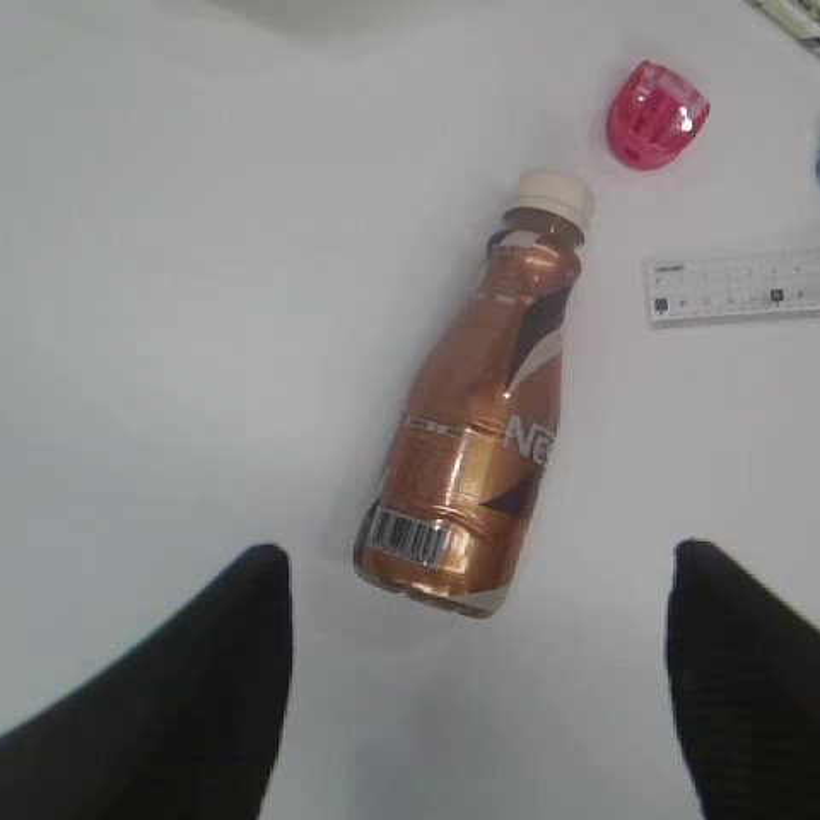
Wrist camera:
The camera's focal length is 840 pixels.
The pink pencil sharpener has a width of 4 cm.
